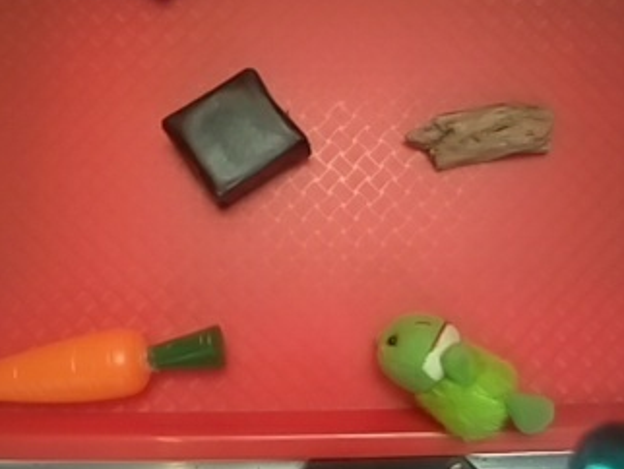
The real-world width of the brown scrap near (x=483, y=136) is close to 0.9 inches.
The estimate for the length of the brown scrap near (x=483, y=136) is 2.6 inches.
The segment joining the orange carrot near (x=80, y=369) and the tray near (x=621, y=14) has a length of 11.8 inches.
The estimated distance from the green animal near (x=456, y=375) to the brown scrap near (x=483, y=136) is 4.3 inches.
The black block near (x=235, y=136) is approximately 1.8 inches in width.
